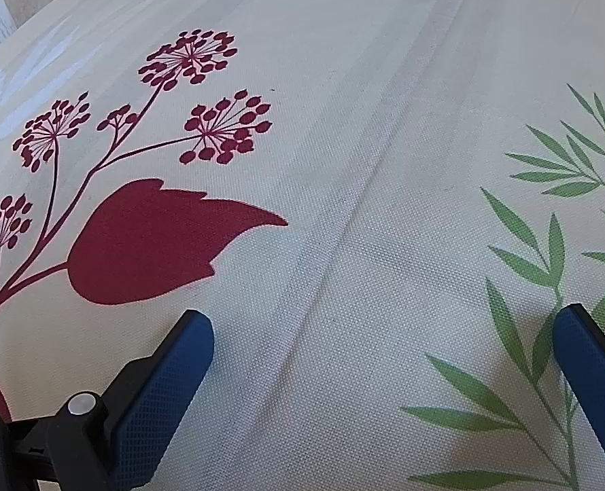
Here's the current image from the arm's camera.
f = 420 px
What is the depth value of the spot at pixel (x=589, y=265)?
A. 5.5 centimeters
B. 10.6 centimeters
B
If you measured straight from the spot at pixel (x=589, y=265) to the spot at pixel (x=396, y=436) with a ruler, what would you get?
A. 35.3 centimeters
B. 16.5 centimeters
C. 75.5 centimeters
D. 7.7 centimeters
D
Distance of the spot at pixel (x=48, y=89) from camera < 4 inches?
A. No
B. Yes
A
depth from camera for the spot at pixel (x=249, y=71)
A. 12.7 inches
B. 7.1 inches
B
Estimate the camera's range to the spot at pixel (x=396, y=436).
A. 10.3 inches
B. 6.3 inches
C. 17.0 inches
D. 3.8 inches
D
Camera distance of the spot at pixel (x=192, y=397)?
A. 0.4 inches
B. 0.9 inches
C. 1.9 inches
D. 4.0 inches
D
